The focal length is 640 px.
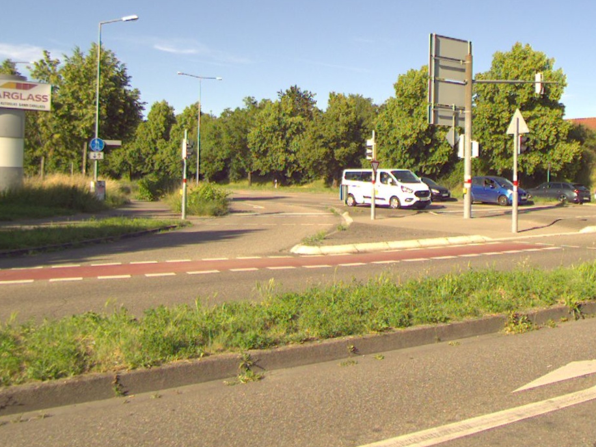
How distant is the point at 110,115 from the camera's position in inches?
1368

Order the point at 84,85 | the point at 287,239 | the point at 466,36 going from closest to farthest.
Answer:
the point at 287,239, the point at 466,36, the point at 84,85

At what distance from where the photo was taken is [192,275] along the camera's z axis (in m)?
10.3

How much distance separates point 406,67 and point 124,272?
55818 millimetres

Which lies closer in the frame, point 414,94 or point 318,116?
point 414,94

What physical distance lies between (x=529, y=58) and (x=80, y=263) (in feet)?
156

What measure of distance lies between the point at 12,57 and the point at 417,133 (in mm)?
35904

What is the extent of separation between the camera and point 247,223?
21.1m

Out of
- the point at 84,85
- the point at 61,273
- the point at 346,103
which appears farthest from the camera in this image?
the point at 346,103

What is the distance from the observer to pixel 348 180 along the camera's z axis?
3368cm

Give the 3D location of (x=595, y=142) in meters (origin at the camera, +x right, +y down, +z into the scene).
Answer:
(27.45, -7.20, 58.21)

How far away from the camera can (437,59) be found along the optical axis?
24497mm

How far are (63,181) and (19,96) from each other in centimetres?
932

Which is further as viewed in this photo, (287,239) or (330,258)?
(287,239)

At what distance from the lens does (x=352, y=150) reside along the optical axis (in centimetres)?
7241

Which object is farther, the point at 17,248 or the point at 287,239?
the point at 287,239

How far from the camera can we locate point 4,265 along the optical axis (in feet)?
38.2

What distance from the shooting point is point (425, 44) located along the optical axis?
2393cm

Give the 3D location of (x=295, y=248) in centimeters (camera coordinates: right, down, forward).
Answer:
(-5, 52, 1440)

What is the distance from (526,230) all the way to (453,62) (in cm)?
898

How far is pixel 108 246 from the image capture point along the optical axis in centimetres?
1482

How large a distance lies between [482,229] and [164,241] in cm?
929

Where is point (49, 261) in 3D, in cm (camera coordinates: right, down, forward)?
(-471, 67, 1235)
